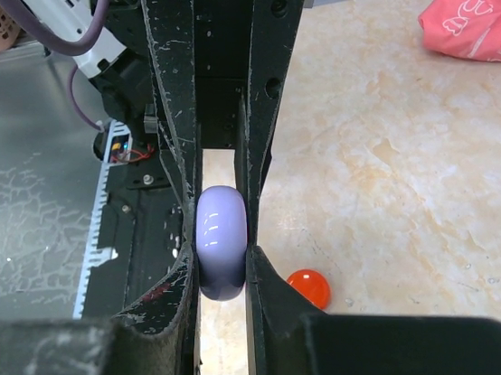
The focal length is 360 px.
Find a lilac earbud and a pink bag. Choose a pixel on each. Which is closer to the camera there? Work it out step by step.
Lilac earbud: at (222, 225), depth ≈ 13.5 cm
Pink bag: at (477, 22), depth ≈ 45.5 cm
Depths: 13.5 < 45.5
Closer to the camera: lilac earbud
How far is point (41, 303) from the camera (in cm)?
43.9
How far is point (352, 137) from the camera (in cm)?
47.4
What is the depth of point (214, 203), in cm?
14.2
